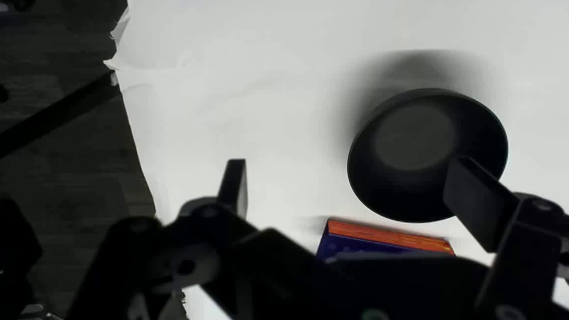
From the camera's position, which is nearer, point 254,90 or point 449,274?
point 449,274

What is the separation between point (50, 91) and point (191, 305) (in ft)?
3.970

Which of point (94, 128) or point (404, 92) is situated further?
point (94, 128)

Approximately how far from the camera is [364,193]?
0.429 metres

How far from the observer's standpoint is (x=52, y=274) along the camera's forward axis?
1929 mm

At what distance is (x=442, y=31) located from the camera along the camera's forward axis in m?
0.386

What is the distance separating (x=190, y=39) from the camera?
41.2cm

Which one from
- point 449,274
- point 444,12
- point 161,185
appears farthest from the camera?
point 161,185

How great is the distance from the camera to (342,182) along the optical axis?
47.9 centimetres

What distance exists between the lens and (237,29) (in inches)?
16.01

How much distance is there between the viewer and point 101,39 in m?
1.305

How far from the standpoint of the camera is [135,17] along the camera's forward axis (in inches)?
15.93

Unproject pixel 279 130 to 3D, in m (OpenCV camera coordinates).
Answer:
(-0.006, -0.037, 0.456)

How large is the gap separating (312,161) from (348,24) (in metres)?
0.170

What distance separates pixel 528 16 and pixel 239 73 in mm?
318

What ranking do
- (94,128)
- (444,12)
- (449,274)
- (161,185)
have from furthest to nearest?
(94,128), (161,185), (444,12), (449,274)

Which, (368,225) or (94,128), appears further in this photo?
(94,128)

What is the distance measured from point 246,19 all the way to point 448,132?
10.52 inches

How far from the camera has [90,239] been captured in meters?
1.796

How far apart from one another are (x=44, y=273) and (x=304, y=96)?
207.8 cm

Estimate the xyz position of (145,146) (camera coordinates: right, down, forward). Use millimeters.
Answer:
(-178, -17, 470)

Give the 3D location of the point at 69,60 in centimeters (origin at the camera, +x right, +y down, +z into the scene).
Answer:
(-78.8, -36.5, 135.4)

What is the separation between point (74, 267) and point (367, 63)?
2000mm
